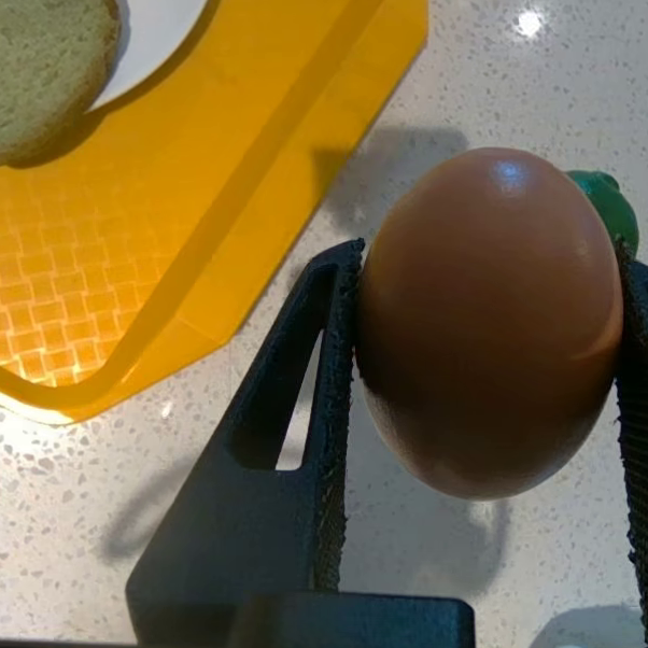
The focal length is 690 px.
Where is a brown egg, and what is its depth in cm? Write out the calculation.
Pixel: (489, 291)
Edge pixels: (358, 323), (621, 323)
Apparent size = 621 - 358 = 263 px
Actual size ≈ 3.9 cm
Distance = focal length × actual size / apparent size = 690 × 3.9 / 263 = 10.2 cm
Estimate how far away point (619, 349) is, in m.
0.107
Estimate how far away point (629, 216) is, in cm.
31.9
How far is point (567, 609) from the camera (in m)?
0.377
